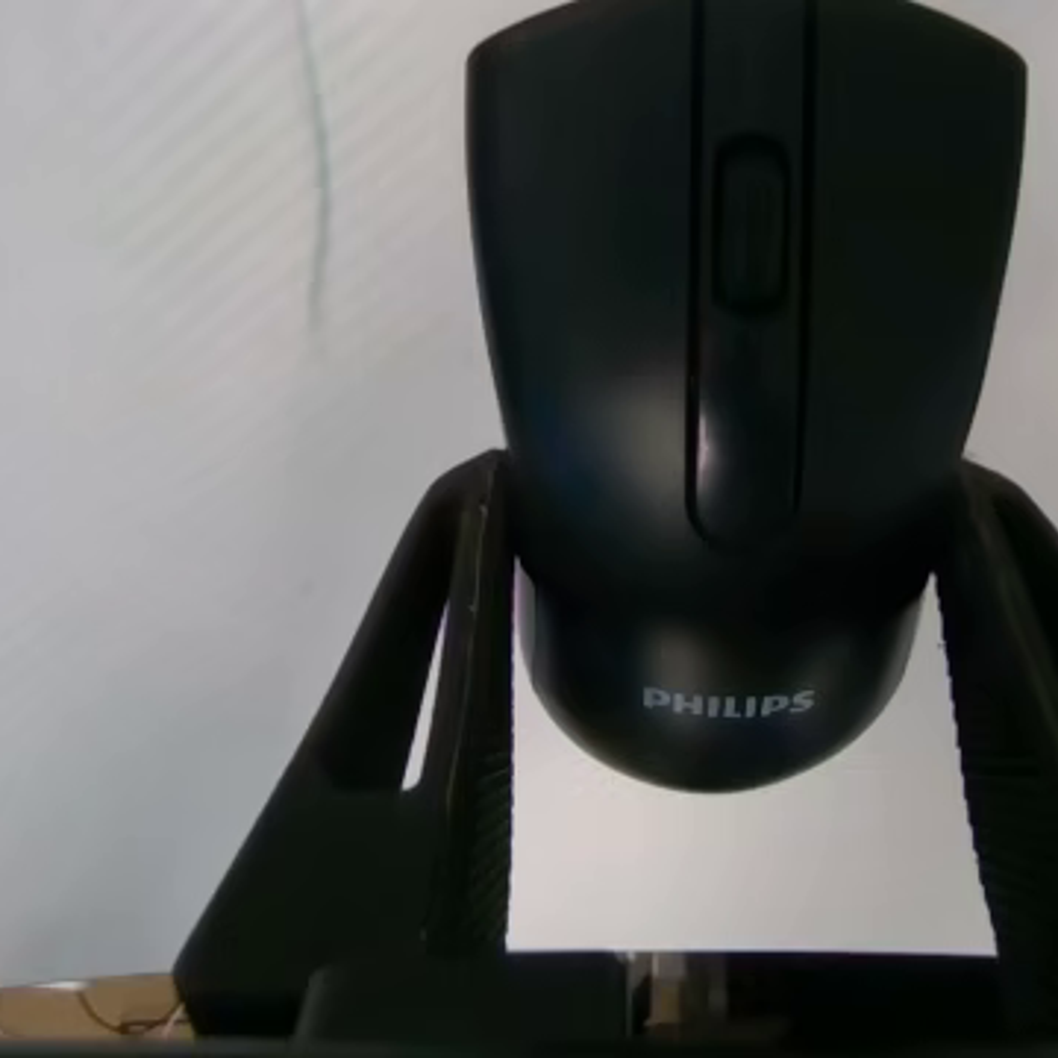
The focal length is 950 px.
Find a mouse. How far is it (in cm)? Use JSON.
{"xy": [742, 157], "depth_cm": 8.8}
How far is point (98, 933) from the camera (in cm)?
26.3
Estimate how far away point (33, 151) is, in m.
0.168
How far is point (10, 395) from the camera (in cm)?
18.9
